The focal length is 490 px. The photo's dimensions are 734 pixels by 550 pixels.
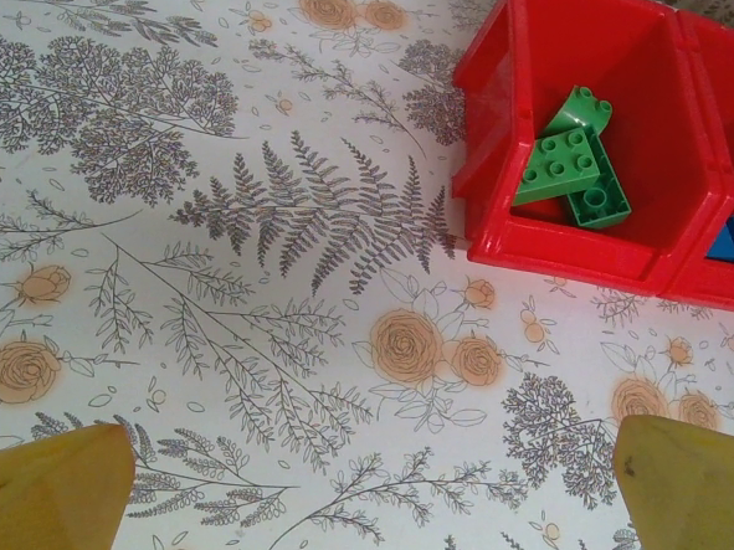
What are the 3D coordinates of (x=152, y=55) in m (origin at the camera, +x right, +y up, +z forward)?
(-0.126, 0.129, 0.278)

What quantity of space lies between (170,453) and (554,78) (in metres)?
0.339

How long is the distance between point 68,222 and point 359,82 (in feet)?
0.627

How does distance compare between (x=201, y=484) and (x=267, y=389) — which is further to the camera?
(x=267, y=389)

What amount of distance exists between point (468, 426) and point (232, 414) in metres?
0.118

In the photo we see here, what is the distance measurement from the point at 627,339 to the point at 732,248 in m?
0.090

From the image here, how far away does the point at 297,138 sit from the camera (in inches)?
11.22

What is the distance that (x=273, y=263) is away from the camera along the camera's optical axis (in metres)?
0.253

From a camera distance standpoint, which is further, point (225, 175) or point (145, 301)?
point (225, 175)

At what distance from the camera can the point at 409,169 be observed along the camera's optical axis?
29.9cm

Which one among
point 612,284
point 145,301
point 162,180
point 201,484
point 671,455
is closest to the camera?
point 671,455

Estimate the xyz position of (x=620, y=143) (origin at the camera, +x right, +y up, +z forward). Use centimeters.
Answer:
(16.8, 8.7, 31.9)

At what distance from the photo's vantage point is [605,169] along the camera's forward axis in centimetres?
29.8

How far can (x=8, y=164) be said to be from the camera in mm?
234

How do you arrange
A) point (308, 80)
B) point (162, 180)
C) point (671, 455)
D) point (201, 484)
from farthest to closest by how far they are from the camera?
point (308, 80), point (162, 180), point (201, 484), point (671, 455)

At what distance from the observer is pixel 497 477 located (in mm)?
245

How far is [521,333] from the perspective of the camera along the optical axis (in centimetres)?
27.9

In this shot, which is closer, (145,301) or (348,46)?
(145,301)

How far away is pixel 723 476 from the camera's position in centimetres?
6.8

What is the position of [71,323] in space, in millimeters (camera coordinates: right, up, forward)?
(-134, -22, 216)

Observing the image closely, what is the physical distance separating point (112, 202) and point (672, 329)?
34.0 cm

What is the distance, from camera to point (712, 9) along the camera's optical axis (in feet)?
1.553

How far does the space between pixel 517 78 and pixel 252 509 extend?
238mm
